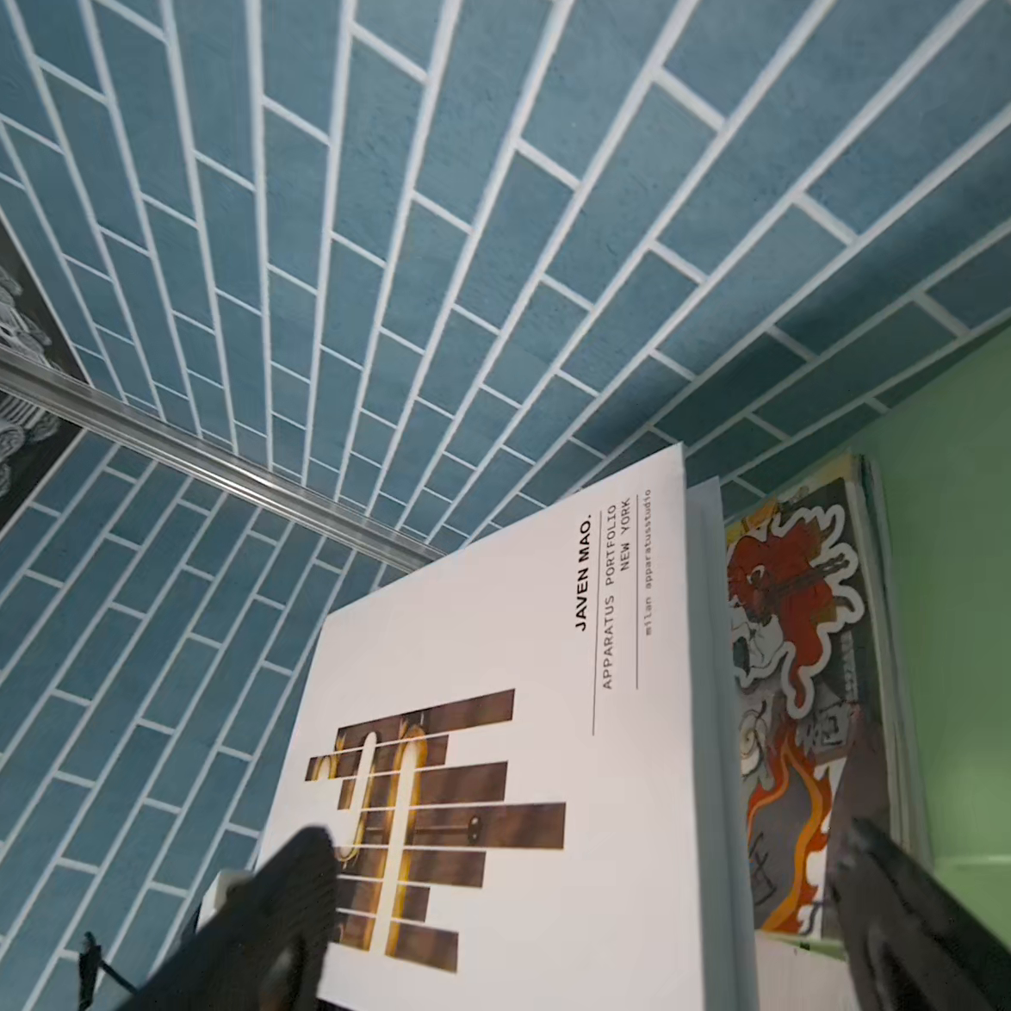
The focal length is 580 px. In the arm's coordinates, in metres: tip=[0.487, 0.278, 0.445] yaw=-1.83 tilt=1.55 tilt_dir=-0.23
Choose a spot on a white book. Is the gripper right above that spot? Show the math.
White book: pixel (518, 700)
Where the gripper would land: right of the image
Gap right in the image ≈ -0.077 m
Gap up in the image ≈ 0.110 m
Image right, in the arm's axes = (cos(yaw), sin(yaw)) = (cos(-1.83), sin(-1.83)) = (-0.256, -0.967)
Image up, in the arm's axes = (-sin(yaw), cos(yaw)) = (0.967, -0.256)
Move = gap right × image right + gap up × image up = -0.077 × (-0.256, -0.967) + 0.110 × (0.967, -0.256) = (0.126, 0.046) m
New position = tip + move = (0.487, 0.278) + (0.126, 0.046) = (0.613, 0.324) m
Length of the move = √(0.126² + 0.046²) = 0.134 m
Lined up (within 0.02 m)? 0.134 ≥ 0.02, so no
